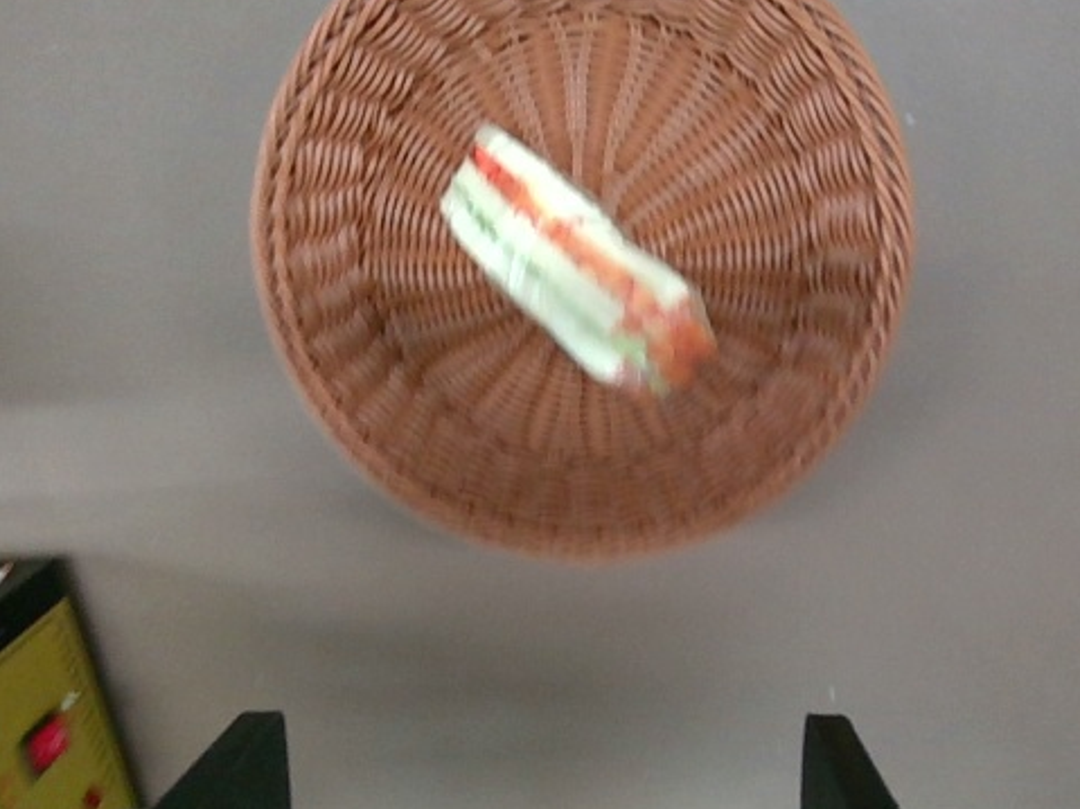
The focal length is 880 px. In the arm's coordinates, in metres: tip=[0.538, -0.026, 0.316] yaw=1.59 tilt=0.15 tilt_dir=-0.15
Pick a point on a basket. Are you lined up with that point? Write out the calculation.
Basket: pixel (361, 413)
Going straight down, the gripper lands at: (605, 361)
Gap right in the picture: about -0.117 m
Gap up in the picture: about -0.016 m
Picture right, in the arm's axes = (cos(yaw), sin(yaw)) = (cos(1.59), sin(1.59)) = (-0.019, 1.000)
Picture up, in the arm's axes = (-sin(yaw), cos(yaw)) = (-1.000, -0.019)
Move = gap right * picture right + gap up * picture up = -0.117 * (-0.019, 1.000) + (-0.016) * (-1.000, -0.019) = (0.018, -0.117) m
Goal = tip + move = (0.538, -0.026) + (0.018, -0.117) = (0.556, -0.143) m
Distance to move = sqrt(0.018^2 + (-0.117)^2) = 0.118 m
Lined up (within 0.02 m)? 0.118 >= 0.02, so no
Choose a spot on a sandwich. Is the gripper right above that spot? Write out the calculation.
Sandwich: pixel (576, 264)
Going straight down, the gripper lands at: (605, 361)
Gap right in the picture: about -0.008 m
Gap up in the picture: about 0.061 m
Picture right, in the arm's axes = (cos(yaw), sin(yaw)) = (cos(1.59), sin(1.59)) = (-0.019, 1.000)
Picture up, in the arm's axes = (-sin(yaw), cos(yaw)) = (-1.000, -0.019)
Move = gap right * picture right + gap up * picture up = -0.008 * (-0.019, 1.000) + 0.061 * (-1.000, -0.019) = (-0.061, -0.009) m
Goal = tip + move = (0.538, -0.026) + (-0.061, -0.009) = (0.477, -0.035) m
Distance to move = sqrt((-0.061)^2 + (-0.009)^2) = 0.062 m
Lined up (within 0.02 m)? 0.062 >= 0.02, so no
